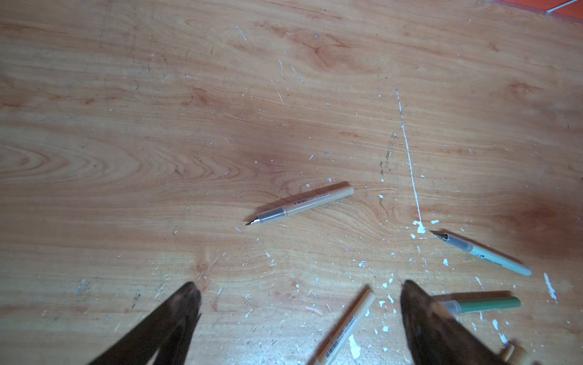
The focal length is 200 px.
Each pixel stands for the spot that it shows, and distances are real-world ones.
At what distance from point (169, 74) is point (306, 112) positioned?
0.17 m

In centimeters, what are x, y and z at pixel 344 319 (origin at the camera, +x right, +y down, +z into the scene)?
(4.9, 13.8, 21.0)

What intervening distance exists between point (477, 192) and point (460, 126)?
0.09 metres

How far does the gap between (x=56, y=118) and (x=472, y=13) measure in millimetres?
585

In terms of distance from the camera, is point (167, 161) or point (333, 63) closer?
point (167, 161)

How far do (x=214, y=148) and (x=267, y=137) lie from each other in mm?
61

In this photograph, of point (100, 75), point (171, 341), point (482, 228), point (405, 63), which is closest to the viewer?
point (171, 341)

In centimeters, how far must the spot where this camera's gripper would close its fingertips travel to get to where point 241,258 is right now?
13.1

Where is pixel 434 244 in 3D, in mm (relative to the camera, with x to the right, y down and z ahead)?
(163, 76, 241)

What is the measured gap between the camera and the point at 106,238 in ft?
0.65

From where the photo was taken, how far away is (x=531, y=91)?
315 millimetres

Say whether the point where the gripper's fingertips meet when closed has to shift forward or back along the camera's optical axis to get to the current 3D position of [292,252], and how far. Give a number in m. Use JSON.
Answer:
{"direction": "forward", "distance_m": 0.124}

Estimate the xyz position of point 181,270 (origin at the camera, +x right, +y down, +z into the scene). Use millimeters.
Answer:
(-113, 87, 200)

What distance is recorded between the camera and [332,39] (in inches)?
11.18

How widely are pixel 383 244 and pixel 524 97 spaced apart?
1.039ft

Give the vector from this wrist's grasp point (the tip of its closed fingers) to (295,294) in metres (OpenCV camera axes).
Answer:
(0.000, 0.063, 0.115)

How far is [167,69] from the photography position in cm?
24.2

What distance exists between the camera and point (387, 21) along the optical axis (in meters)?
0.30

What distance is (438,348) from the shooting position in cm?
6.5

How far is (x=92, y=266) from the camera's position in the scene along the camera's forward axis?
0.627 ft

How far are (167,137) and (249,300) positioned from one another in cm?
18.4

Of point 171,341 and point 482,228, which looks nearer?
point 171,341

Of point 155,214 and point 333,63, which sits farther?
point 333,63

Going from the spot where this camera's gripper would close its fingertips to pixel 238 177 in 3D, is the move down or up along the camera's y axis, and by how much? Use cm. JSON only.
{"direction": "up", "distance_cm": 4.9}

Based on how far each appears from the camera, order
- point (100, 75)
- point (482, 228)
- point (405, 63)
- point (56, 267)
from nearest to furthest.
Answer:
point (56, 267)
point (100, 75)
point (482, 228)
point (405, 63)

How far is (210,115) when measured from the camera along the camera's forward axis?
238 millimetres

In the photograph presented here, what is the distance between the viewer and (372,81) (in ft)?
0.91
